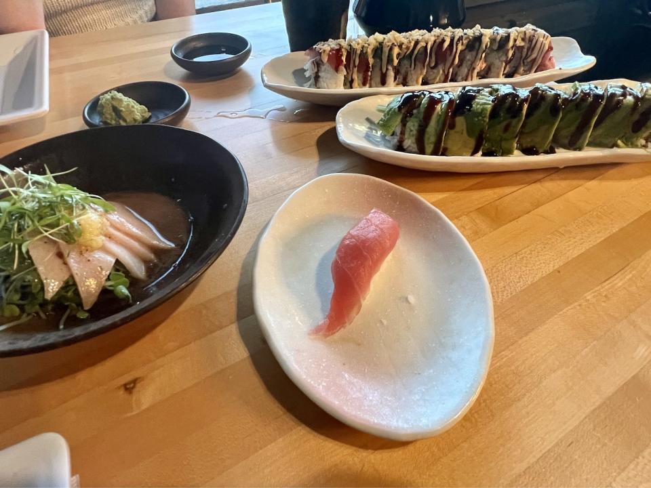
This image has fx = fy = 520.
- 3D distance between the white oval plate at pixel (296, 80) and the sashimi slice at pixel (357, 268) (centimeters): 26.2
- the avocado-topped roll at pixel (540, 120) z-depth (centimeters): 38.4
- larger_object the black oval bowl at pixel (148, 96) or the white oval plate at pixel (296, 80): white oval plate
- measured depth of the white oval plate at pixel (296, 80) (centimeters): 48.7
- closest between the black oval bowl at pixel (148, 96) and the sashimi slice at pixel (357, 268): sashimi slice
